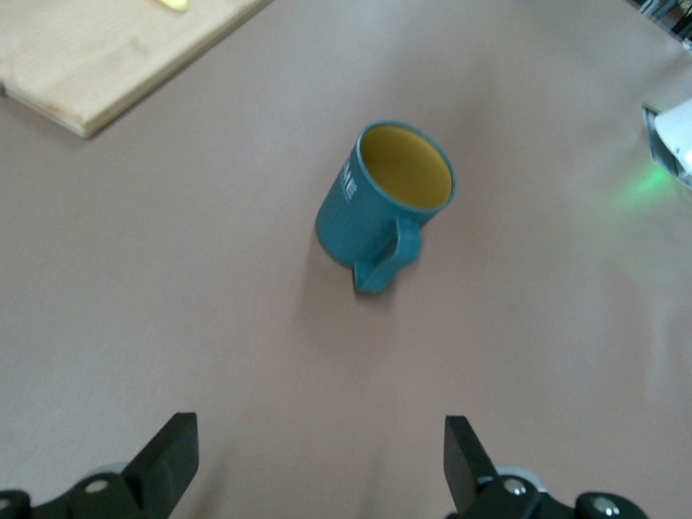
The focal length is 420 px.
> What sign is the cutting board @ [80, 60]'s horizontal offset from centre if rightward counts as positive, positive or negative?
negative
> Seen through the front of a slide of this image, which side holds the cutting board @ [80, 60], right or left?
left
